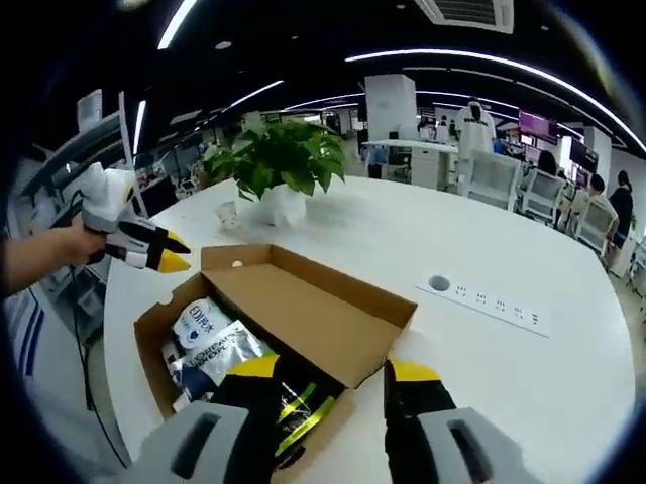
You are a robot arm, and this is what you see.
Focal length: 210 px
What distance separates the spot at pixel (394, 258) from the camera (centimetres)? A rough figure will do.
43
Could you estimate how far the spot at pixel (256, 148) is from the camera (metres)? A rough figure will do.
0.44
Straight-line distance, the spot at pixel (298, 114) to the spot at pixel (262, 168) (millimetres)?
6304
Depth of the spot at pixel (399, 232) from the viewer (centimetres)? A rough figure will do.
52
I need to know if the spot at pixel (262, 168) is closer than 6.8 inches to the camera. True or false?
False
